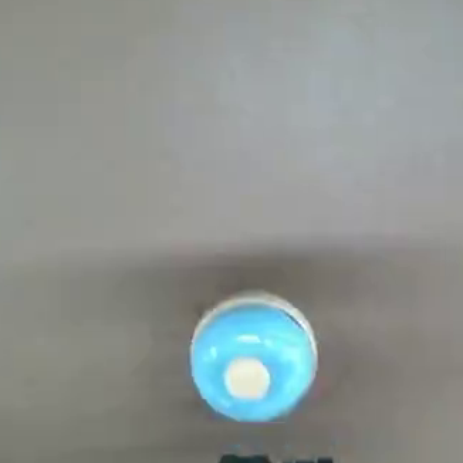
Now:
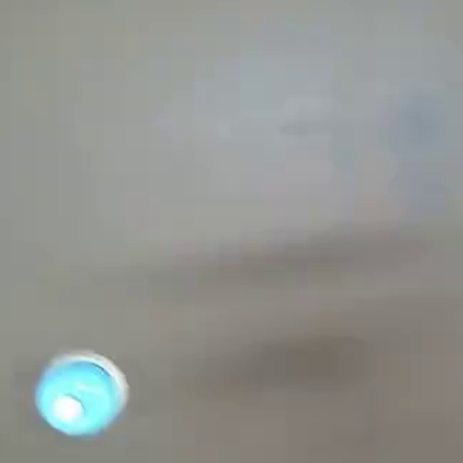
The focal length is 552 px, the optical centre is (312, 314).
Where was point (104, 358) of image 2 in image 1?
[297, 311]
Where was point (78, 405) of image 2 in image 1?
[265, 374]
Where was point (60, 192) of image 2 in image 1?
[265, 32]
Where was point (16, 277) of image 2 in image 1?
[174, 167]
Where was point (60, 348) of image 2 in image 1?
[226, 288]
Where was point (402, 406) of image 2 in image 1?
out of view
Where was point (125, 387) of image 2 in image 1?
[317, 357]
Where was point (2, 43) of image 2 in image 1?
out of view
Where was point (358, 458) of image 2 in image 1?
out of view
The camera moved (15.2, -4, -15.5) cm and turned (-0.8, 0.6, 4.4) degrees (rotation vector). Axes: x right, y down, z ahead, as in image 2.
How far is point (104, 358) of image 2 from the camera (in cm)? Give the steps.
Same point in image 1: (297, 311)
Lens distortion: small
Without the rotation = (297, 311) rotated by (0.8, -0.6, -4.4) degrees = (291, 305)
Shift in x = 291 - 104 = 187 px
Pixels from centre = 291 - 312 = -21 px
Depth = (focal length * move right - pixels from centre * move ahead) / shift = (552 * 15.2 - (-21) * (-15.5)) / 187 = (8390.4 - 325.5) / 187 = 8064.9 / 187 = 43.1 cm
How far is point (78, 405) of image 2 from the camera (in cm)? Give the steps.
Same point in image 1: (265, 374)
Lens distortion: small
Without the rotation = (265, 374) rotated by (0.8, -0.6, -4.4) degrees = (264, 370)
Shift in x = 264 - 78 = 186 px
Pixels from centre = 264 - 312 = -48 px
Depth = (focal length * move right - pixels from centre * move ahead) / shift = (552 * 15.2 - (-48) * (-15.5)) / 186 = (8390.4 - 744) / 186 = 7646.4 / 186 = 41.1 cm
